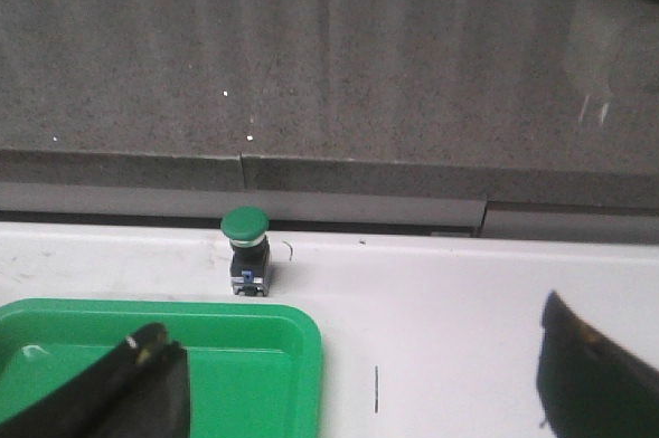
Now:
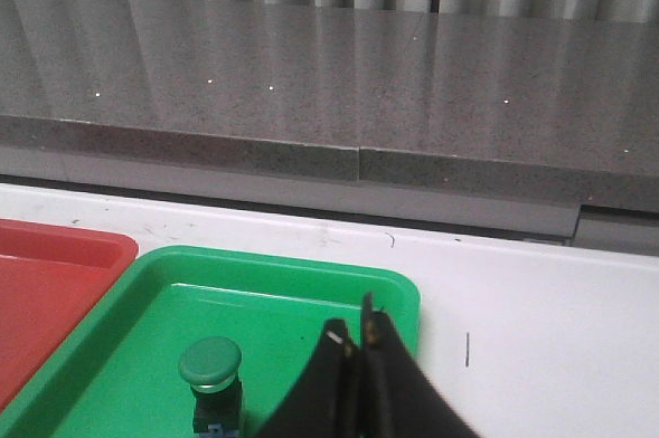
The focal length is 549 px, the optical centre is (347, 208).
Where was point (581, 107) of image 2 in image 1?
[484, 78]
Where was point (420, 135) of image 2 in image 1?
[311, 132]
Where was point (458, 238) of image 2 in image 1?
[362, 240]
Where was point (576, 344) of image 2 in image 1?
[488, 366]
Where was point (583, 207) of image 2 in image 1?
[490, 202]
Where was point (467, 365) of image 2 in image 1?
[376, 412]
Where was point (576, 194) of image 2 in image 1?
[483, 192]
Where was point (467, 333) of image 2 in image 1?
[375, 368]
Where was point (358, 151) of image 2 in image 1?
[239, 160]
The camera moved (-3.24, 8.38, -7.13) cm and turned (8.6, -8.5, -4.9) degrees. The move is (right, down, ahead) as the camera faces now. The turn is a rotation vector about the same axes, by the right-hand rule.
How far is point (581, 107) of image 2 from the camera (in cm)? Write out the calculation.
In image 1: (484, 78)
Lens distortion: small
Without the rotation = (484, 78) rotated by (-8.6, 8.5, 4.9) degrees = (578, 174)
Shift in y = 174 - 107 = 67 px
Pixels from centre = 174 - 208 = -34 px
Depth = (focal length * move down - pixels from centre * move ahead) / shift = (549 * 8.38 - (-34) * (-7.13)) / 67 = (4600.62 - 242.42) / 67 = 4358.2 / 67 = 65.0 cm
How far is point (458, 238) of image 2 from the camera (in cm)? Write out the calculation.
In image 1: (362, 240)
Lens distortion: small
Without the rotation = (362, 240) rotated by (-8.6, 8.5, 4.9) degrees = (439, 330)
Shift in y = 330 - 238 = 92 px
Pixels from centre = 330 - 208 = 122 px
Depth = (focal length * move down - pixels from centre * move ahead) / shift = (549 * 8.38 - 122 * (-7.13)) / 92 = (4600.62 - (-869.86)) / 92 = 5470.48 / 92 = 59.5 cm
